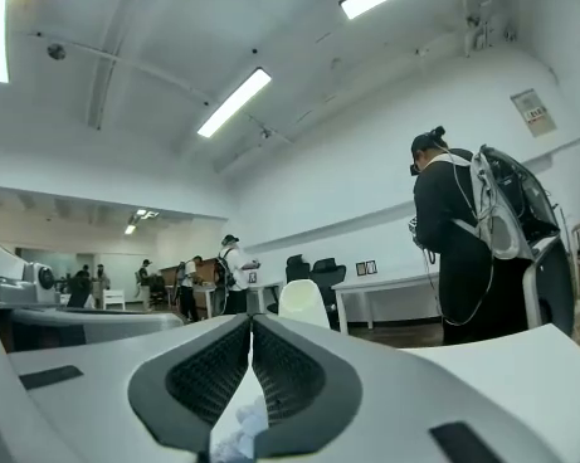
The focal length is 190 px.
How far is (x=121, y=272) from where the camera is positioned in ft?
12.74

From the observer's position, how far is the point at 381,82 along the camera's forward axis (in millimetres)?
2132

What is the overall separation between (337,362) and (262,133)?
289.5cm

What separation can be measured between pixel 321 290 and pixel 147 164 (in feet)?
10.74

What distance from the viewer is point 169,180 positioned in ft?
9.03

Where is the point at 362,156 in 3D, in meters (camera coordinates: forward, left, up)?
(2.455, -1.014, 0.992)

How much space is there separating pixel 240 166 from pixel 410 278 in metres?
3.38

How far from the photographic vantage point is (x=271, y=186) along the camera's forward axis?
333.6 centimetres

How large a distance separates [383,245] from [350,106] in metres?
2.04

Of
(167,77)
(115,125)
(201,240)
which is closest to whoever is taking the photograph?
(167,77)

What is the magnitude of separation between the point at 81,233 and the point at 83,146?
11.177ft

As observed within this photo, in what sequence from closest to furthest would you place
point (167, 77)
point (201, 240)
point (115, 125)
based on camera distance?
point (167, 77)
point (115, 125)
point (201, 240)

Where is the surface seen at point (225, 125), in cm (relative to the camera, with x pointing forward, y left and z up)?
(266.0, 98.6, 172.1)

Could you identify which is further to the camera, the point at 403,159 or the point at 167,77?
the point at 403,159

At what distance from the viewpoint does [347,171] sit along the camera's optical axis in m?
2.58

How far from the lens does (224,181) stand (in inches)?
147.55

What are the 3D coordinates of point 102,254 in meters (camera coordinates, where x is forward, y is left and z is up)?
(3.631, 5.009, -0.739)

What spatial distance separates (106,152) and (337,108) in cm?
362.9

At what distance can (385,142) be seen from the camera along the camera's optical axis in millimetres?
2269

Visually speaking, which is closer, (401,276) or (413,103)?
(401,276)

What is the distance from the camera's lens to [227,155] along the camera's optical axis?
11.221 feet

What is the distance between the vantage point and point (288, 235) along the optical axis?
10.219ft
